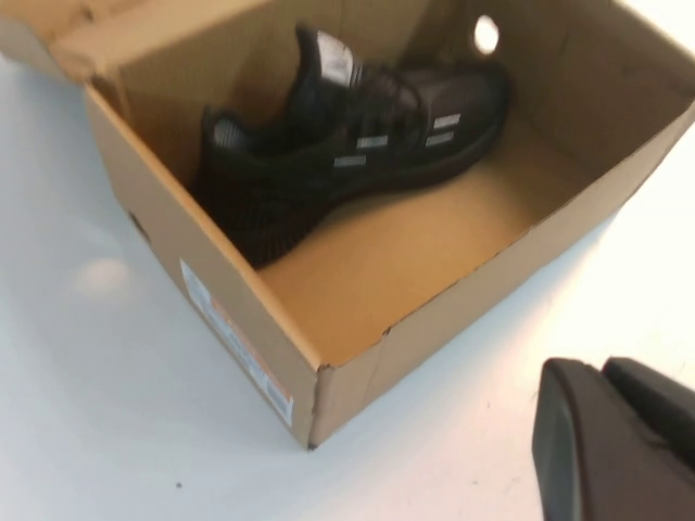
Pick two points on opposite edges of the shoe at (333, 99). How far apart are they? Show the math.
True size ≈ 12.9 cm
Edges: (299, 26), (377, 193)
Apparent size = √((377 − 299)² + (193 − 26)²) = 184 px
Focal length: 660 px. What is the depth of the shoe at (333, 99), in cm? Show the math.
Distance = focal length × true size ÷ apparent size = 660 × 12.9 ÷ 184 = 46.3 cm
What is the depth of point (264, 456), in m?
0.398
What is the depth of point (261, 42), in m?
0.426
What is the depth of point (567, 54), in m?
0.482
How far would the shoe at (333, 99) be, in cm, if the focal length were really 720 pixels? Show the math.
Distance = focal length × true size ÷ apparent size = 720 × 12.9 ÷ 184 = 50.5 cm
